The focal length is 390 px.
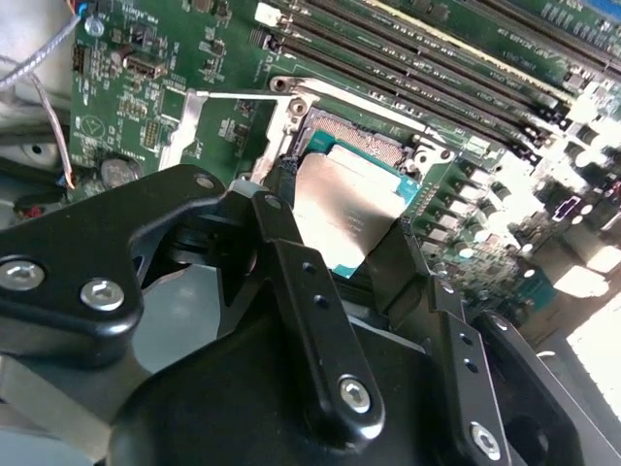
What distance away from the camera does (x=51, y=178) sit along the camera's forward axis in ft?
0.77

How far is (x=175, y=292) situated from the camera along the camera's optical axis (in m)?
0.22

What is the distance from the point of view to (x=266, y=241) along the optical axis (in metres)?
0.09

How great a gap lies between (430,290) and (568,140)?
0.464 ft

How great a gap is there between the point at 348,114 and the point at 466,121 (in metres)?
0.06

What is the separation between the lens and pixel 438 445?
7.0cm

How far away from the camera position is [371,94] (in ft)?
0.61

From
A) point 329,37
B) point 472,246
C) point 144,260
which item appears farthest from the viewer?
point 472,246

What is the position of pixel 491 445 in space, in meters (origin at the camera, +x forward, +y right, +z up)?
(0.068, 0.032, -0.038)

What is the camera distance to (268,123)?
0.20 metres

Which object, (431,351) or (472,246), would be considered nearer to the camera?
(431,351)

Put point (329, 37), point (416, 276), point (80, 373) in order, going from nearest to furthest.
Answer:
1. point (80, 373)
2. point (416, 276)
3. point (329, 37)

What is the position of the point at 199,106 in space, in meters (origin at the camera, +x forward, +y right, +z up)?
(0.143, -0.041, 0.046)

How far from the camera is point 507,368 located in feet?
0.34

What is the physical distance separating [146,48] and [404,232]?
0.474 ft

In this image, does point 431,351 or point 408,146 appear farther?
point 408,146

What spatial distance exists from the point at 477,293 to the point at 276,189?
0.636ft

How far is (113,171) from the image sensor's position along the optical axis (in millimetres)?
210

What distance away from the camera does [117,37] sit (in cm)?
17.6

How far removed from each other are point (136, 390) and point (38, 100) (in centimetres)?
22.1

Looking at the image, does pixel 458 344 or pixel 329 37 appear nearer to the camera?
pixel 458 344

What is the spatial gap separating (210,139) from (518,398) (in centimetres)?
17.7

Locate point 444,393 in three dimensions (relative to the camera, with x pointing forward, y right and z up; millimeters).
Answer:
(77, 27, -33)
